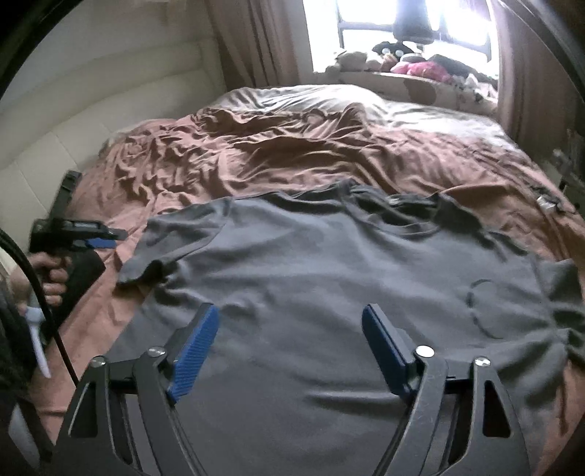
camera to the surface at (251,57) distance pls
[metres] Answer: 1.141 metres.
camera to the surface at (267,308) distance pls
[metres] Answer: 0.253 metres.
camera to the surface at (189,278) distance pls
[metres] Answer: 0.291 metres.
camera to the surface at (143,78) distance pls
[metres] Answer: 0.803 metres.
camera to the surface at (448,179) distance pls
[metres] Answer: 0.383 metres.
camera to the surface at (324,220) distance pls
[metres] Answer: 0.358 metres.
